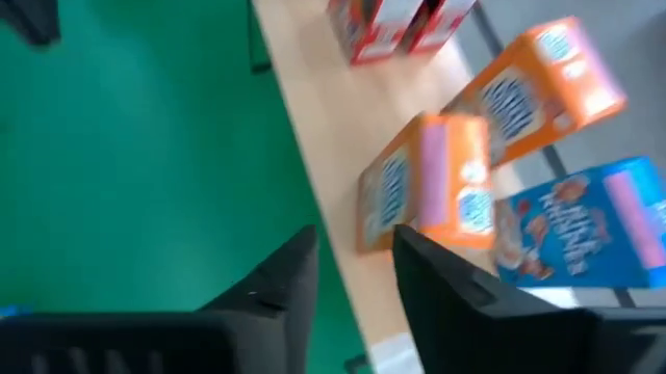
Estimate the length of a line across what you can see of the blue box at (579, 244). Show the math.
Real size ≈ 7.7 cm
Opposite edges: (579, 171), (579, 286)
Size in the image = 286 - 171 = 115 px
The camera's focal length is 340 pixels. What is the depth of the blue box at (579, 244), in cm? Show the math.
Distance from the camera = focal length * real size / size in the image = 340 * 7.7 / 115 = 22.8 cm
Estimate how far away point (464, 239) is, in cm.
17.0
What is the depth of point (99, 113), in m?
0.414
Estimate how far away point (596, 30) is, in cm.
175.5
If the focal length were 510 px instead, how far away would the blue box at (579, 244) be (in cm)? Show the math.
Distance from the camera = focal length * real size / size in the image = 510 * 7.7 / 115 = 34.1 cm
